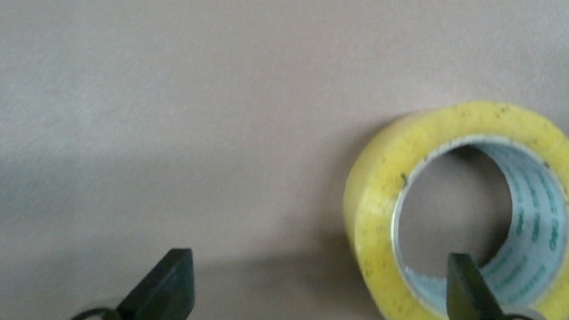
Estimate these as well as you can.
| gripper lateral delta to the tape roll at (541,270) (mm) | right 99 |
